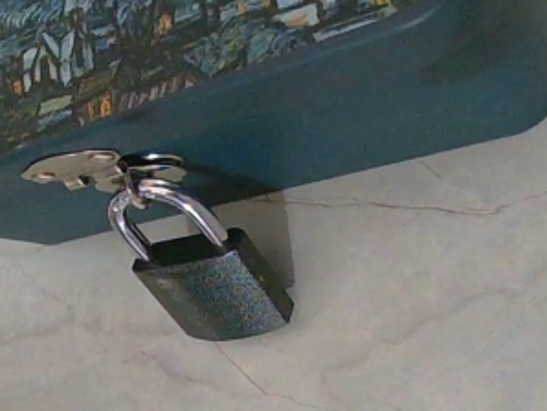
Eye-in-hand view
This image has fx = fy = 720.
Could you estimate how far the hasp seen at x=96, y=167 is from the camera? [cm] 14.6 centimetres, roughly.
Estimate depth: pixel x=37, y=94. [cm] Maybe 13.6 centimetres.
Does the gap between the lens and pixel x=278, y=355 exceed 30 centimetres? No.
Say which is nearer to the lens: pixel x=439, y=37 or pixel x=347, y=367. The closer one is pixel x=439, y=37.
